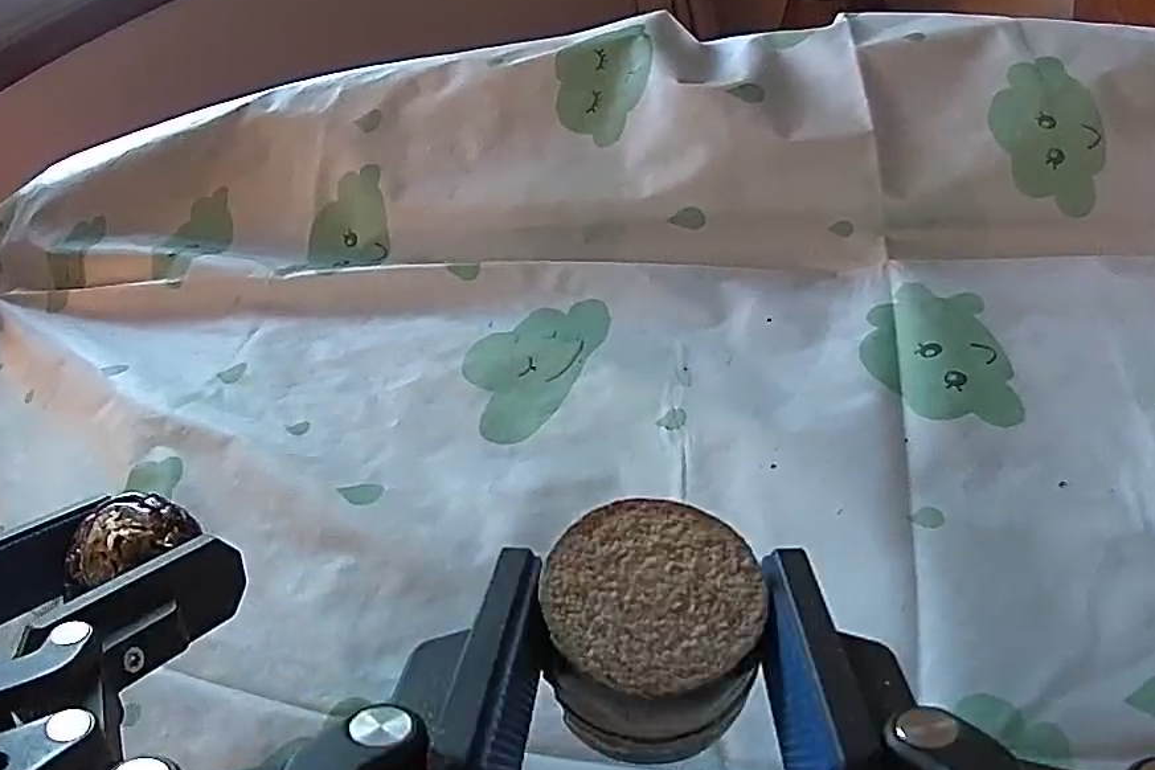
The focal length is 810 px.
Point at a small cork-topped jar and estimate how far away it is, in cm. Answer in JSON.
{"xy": [652, 599], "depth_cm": 10.5}
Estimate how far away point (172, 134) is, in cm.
37.5
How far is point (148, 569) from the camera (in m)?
0.13
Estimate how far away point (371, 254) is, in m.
0.33
